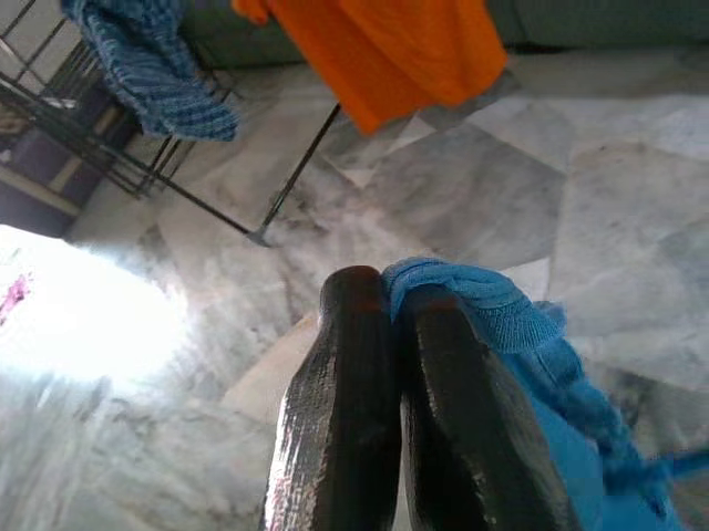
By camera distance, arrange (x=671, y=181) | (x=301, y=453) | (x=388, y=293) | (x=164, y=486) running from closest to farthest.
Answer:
(x=301, y=453) < (x=388, y=293) < (x=671, y=181) < (x=164, y=486)

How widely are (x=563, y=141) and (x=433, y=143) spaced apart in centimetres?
29.5

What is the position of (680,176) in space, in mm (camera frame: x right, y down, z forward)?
(574, -155, 796)

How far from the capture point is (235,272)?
4.080ft

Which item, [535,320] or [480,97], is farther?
[480,97]

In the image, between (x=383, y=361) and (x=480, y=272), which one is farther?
(x=480, y=272)

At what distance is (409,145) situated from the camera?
113.2 centimetres

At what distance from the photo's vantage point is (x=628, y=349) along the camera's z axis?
2.318ft

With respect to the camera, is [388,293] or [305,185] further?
[305,185]

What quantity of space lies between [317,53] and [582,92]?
0.57 metres

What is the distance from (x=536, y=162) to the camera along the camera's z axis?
0.93 meters

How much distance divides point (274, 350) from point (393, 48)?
2.322ft

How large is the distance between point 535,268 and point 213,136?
0.60 meters

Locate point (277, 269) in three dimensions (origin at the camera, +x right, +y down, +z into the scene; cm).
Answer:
(-20.9, 1.5, 116.6)

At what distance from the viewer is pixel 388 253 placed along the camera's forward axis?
3.312 ft

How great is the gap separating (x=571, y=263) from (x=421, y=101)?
513mm

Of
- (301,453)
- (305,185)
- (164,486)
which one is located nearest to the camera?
(301,453)

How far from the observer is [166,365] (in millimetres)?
1212

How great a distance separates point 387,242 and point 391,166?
0.22 m

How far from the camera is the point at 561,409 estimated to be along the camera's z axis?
0.415ft

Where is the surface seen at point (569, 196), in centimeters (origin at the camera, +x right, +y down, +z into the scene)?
(41.0, -13.0, 86.8)

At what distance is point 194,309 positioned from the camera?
126.5 cm

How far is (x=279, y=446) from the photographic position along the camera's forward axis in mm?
63
